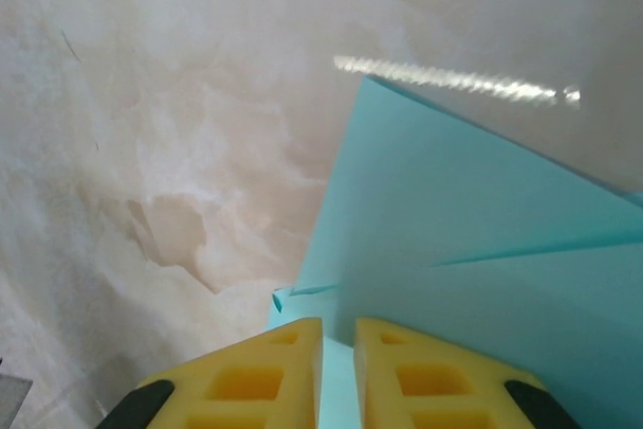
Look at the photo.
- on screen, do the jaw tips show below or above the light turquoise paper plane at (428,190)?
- below
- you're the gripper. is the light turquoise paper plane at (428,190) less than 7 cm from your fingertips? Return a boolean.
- true
